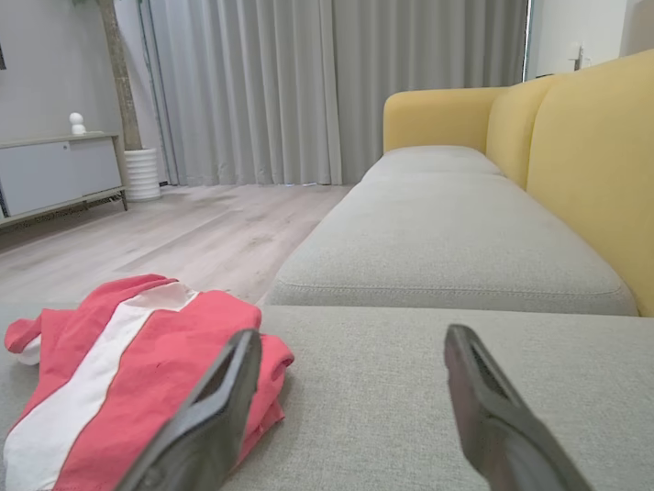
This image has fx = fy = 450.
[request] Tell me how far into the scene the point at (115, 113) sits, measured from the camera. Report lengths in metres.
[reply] 3.61 m
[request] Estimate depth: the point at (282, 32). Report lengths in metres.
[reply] 3.71 m
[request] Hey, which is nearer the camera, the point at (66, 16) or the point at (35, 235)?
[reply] the point at (35, 235)
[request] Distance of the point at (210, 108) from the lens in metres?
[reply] 3.99 m
